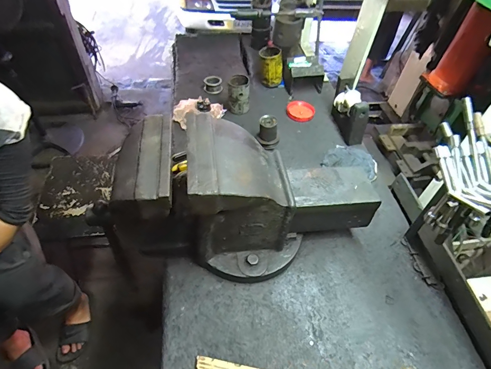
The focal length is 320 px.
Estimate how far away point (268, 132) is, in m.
0.893
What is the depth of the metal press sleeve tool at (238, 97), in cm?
101.4
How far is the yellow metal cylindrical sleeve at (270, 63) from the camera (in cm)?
111.3
